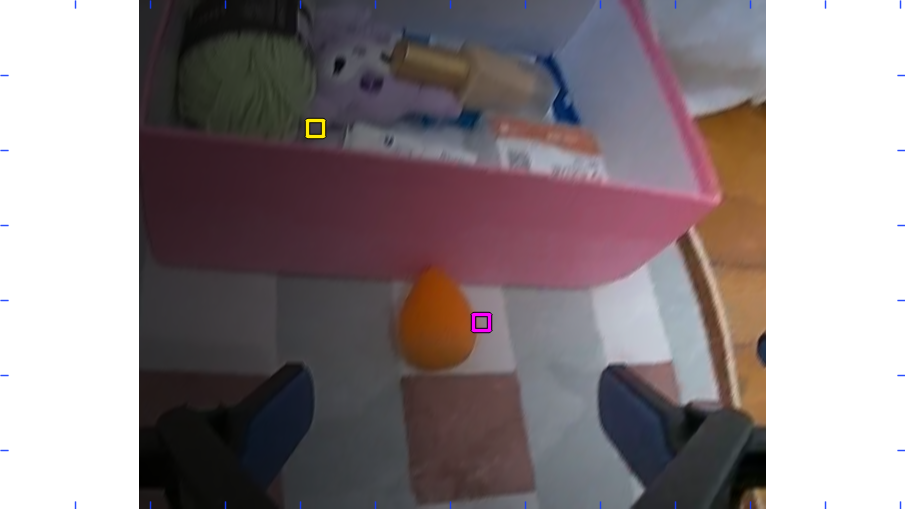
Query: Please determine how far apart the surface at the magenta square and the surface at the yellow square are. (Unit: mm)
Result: 145
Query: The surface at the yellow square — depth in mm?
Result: 335
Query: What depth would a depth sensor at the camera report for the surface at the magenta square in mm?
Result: 340
